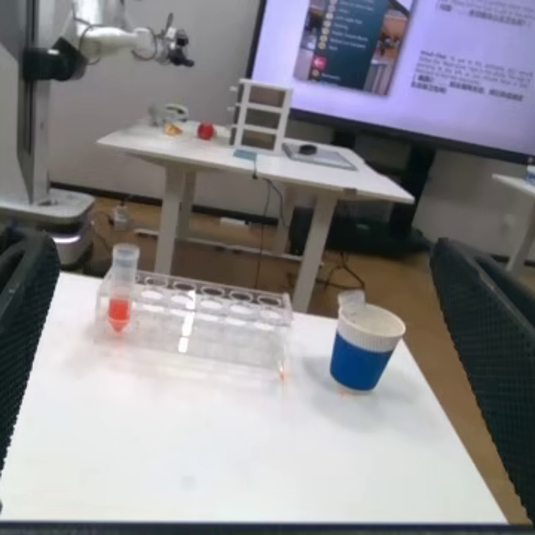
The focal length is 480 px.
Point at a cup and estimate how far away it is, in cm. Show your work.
Pixel: (372, 329)
Opposite edges: (361, 389), (374, 307)
Apparent size = √((374 − 361)² + (389 − 307)²) = 83 px
True size ≈ 10.2 cm
Depth = focal length × true size ÷ apparent size = 480 × 10.2 ÷ 83 = 59.0 cm
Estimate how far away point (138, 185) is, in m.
3.685
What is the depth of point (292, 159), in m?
2.096
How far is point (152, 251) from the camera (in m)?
2.806
